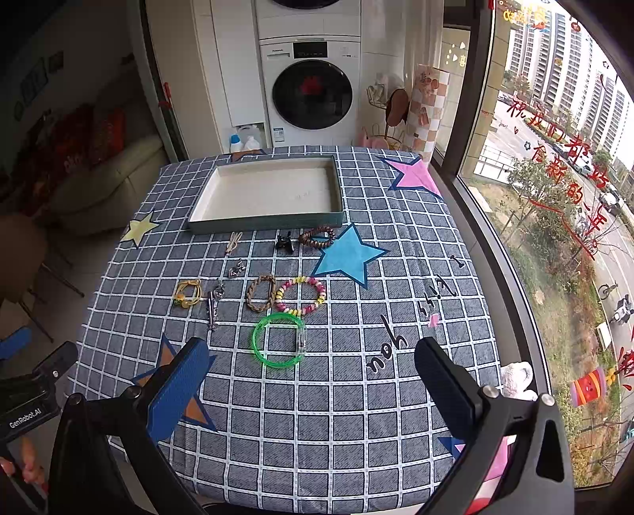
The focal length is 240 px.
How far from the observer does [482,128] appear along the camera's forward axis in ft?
2.914

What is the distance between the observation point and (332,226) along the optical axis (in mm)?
433

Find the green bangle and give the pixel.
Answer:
[279, 340]

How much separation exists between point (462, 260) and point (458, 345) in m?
0.164

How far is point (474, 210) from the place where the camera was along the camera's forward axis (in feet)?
3.301

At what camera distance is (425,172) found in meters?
0.549

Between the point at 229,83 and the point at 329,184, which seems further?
the point at 229,83

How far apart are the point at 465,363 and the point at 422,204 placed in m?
0.339

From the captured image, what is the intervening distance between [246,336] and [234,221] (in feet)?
0.685

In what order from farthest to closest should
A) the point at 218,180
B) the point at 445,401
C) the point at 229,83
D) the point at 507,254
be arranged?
the point at 229,83, the point at 507,254, the point at 218,180, the point at 445,401

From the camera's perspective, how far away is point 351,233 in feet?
1.398

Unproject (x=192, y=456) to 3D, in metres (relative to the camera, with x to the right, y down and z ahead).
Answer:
(-0.156, 0.246, 0.223)

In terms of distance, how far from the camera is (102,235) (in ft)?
4.192

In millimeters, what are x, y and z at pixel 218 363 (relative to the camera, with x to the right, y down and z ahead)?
(-126, 127, 302)

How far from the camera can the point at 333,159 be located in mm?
525

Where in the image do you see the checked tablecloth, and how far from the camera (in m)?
[356,416], 0.259 m

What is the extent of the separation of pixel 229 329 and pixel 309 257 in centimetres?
17.1

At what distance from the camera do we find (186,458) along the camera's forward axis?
0.723ft

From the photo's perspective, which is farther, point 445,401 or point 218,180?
point 218,180
